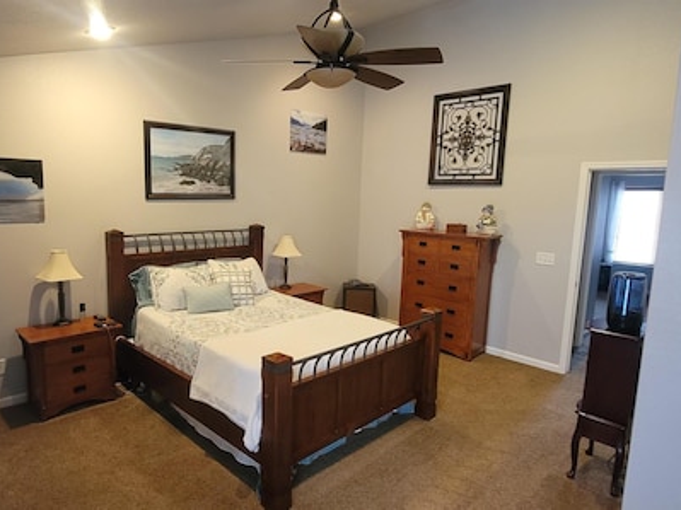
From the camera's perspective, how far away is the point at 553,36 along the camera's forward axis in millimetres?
4413

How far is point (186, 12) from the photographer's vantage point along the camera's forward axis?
3090 millimetres

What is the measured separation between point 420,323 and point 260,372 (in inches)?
55.2

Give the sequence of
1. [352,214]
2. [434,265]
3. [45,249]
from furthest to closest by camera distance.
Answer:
1. [352,214]
2. [434,265]
3. [45,249]

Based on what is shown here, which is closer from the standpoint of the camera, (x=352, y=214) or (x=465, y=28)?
(x=465, y=28)

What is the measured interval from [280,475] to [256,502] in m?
0.25

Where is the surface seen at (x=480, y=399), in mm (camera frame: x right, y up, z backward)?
(1137, -1208, -3986)

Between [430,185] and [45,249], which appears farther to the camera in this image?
[430,185]

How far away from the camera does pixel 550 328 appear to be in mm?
4720

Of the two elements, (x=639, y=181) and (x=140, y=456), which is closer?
(x=140, y=456)

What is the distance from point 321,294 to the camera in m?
5.11

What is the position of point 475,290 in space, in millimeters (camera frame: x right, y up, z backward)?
(1309, -357, -4760)

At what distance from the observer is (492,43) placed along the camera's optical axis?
4753 mm

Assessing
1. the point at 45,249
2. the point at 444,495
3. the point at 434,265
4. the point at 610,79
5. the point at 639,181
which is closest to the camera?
the point at 444,495

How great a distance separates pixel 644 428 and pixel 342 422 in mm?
1527

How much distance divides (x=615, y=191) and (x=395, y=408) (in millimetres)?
5497

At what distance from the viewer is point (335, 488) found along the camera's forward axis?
2687mm

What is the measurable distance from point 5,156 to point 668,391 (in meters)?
4.16

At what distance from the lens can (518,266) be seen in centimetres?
487

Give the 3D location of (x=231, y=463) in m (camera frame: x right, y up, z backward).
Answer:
(-0.70, -1.32, -2.83)

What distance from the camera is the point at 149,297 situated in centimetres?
375

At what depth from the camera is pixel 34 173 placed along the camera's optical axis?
10.6ft

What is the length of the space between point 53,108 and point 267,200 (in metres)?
2.26
